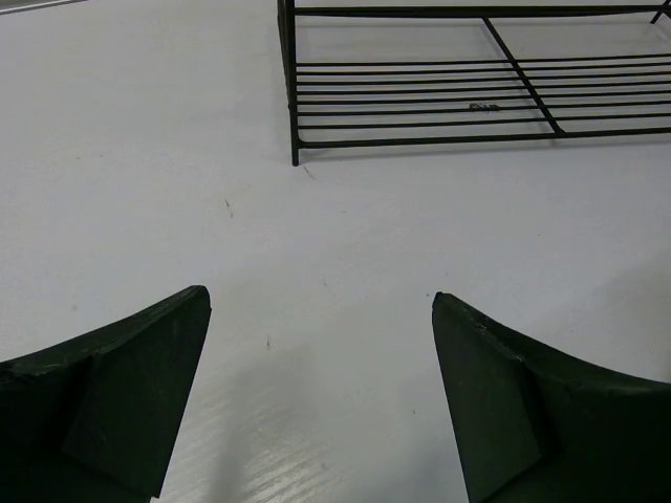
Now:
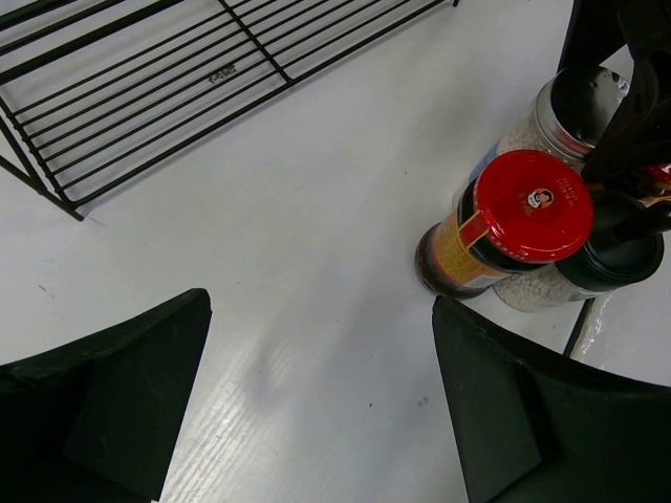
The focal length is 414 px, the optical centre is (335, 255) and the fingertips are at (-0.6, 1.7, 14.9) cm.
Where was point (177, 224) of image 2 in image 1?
[387, 206]
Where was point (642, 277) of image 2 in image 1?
out of view
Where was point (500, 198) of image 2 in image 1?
out of view
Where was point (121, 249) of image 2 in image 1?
[319, 203]
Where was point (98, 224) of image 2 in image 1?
[308, 175]
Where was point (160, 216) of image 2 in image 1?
[373, 191]
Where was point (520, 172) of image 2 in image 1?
out of view
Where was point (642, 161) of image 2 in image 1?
out of view
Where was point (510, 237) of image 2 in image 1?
out of view
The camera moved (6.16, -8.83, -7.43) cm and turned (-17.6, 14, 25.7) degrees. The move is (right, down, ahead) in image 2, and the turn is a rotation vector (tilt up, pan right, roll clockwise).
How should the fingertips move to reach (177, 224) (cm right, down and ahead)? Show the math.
In image 1: (387, 206)
Lens distortion: small
Corrected for the turn = (387, 206) rotated by (17.6, -14, -25.7) degrees = (228, 74)
Shift in y = 74 - 224 = -150 px
Pixels from centre = 74 - 255 = -181 px
Depth = (focal length * move down - pixels from centre * move ahead) / shift = (414 * (-8.83) - (-181) * (-7.43)) / (-150) = (-3655.62 - 1344.83) / (-150) = -5000.45 / (-150) = 33.3 cm
Right of the camera = (x - centre x) * depth / focal length = (177 - 335) * 33.3 / 414 = -12.7 cm
Down from the camera = (y - centre y) * depth / focal length = (224 - 255) * 33.3 / 414 = -2.5 cm
From the fingertips = (right, down, depth) - fingertips = (-12.7, -2.5, 33.3) - (-0.6, 1.7, 14.9) = (-12.1, -4.2, 18.4) cm
Between the fingers? no
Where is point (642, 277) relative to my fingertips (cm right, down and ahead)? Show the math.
In image 1: out of view, so can't triangulate
Estimated depth: about 24.2 cm
Right of the camera: about 18.2 cm
Down from the camera: about 1.3 cm
From the fingertips = (right, down, depth) - fingertips = (18.2, 1.3, 24.2) - (-0.6, 1.7, 14.9) = (18.8, -0.4, 9.3) cm
Between the fingers? no
